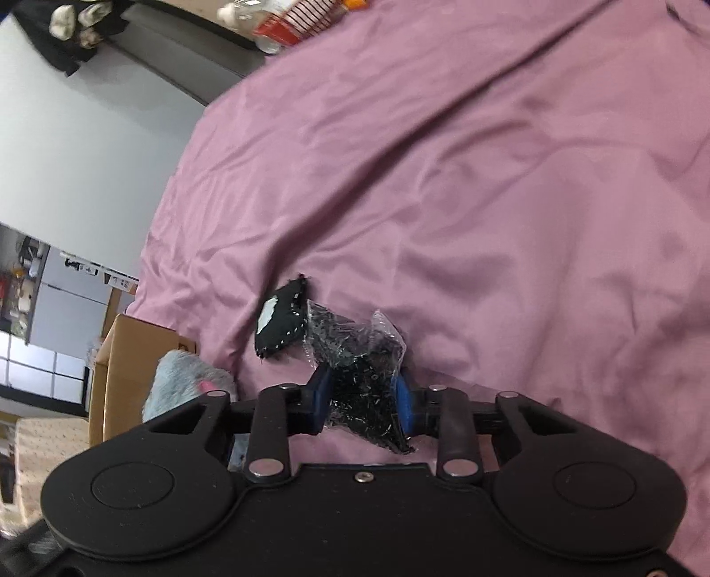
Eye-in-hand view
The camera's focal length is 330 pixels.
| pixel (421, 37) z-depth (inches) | 9 |
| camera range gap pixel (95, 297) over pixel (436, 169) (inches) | 69 |
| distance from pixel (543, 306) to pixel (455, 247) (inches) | 2 |
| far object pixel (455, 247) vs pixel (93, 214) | pixel (93, 214) |
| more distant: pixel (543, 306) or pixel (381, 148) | pixel (381, 148) |
